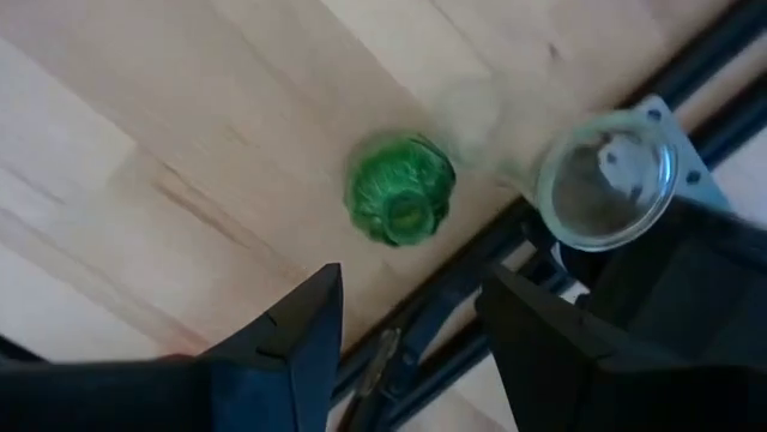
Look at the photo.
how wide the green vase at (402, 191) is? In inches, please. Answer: ~2.1 in.
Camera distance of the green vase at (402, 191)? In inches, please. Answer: ~7.8 in.
